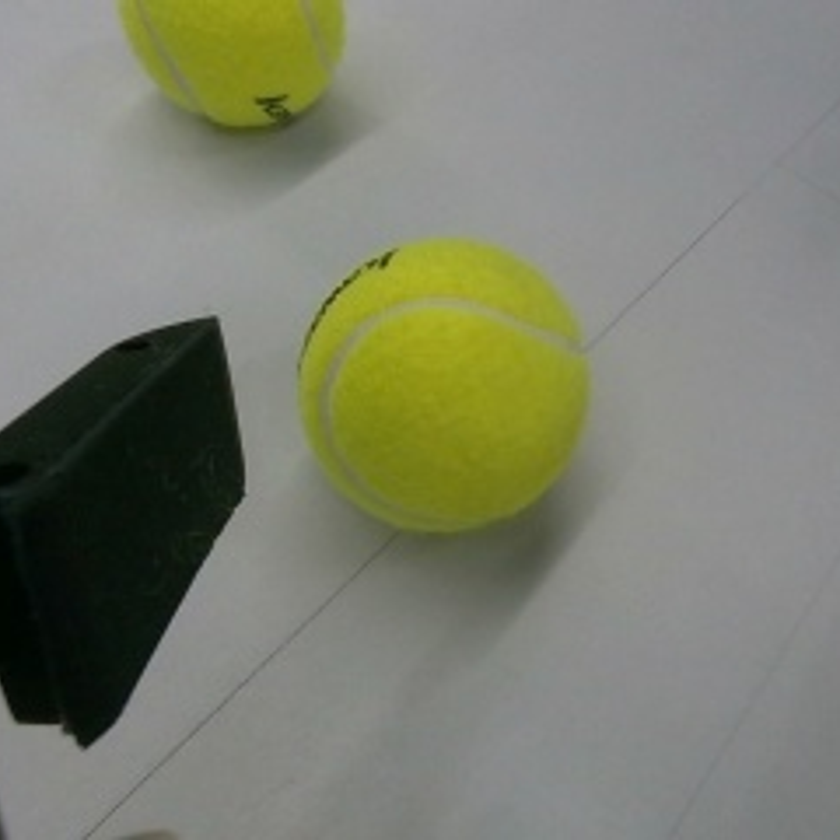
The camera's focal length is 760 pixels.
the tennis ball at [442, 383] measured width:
6 centimeters.
